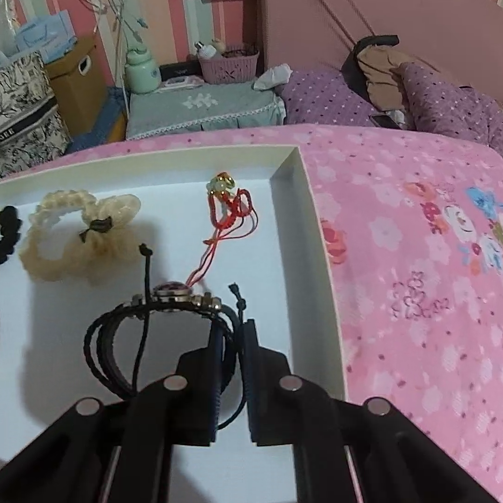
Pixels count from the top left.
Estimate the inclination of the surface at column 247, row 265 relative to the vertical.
87 deg

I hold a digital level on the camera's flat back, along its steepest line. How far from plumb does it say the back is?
63 deg

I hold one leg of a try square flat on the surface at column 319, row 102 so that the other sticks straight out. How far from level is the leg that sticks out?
85 deg

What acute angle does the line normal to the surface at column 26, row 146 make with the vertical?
84 deg

